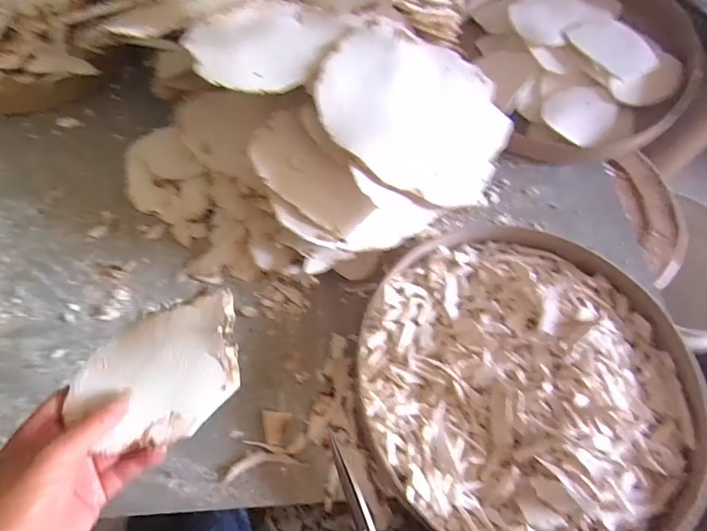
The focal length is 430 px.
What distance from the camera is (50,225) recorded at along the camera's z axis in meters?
0.464

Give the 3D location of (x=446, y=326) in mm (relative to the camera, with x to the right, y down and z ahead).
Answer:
(93, 60, 430)

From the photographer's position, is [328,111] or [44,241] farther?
[44,241]

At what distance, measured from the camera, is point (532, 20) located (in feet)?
1.820

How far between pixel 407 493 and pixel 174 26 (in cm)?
47.1

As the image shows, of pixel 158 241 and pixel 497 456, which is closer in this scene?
pixel 497 456

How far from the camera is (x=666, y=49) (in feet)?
1.847

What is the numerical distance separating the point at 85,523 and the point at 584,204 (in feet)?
1.862

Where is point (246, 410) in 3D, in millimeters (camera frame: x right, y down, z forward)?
(-97, 131, 391)

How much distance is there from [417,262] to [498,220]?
13.4 cm

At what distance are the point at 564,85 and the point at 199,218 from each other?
47.4 centimetres

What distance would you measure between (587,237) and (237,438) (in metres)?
0.435

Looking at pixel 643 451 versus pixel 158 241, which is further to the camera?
pixel 158 241

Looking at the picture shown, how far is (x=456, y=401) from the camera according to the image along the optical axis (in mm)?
379

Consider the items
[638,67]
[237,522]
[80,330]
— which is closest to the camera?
[80,330]

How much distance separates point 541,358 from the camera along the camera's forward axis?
39.3cm

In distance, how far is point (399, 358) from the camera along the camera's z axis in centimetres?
39.9

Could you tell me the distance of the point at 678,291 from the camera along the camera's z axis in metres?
0.843

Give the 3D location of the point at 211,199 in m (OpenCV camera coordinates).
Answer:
(-0.158, -0.073, 0.478)

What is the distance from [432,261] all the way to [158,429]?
0.970 ft

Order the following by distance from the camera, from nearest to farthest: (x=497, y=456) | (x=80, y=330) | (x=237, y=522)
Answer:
1. (x=497, y=456)
2. (x=80, y=330)
3. (x=237, y=522)

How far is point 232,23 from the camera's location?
1.349ft

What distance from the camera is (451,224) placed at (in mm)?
505
